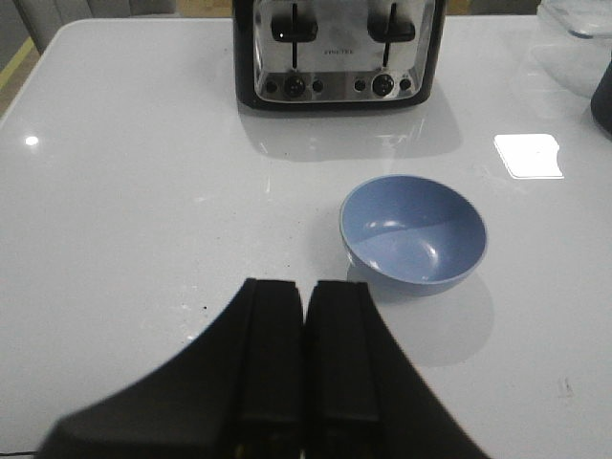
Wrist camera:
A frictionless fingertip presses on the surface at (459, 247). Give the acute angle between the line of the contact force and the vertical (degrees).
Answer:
62°
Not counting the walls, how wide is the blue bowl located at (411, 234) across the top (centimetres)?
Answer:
12.6 centimetres
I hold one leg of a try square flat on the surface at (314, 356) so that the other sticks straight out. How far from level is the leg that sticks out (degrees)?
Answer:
21°
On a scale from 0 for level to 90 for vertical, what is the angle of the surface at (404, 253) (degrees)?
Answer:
5°
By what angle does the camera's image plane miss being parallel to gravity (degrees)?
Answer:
49°
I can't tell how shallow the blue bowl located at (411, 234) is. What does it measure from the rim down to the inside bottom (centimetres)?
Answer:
5.0 centimetres
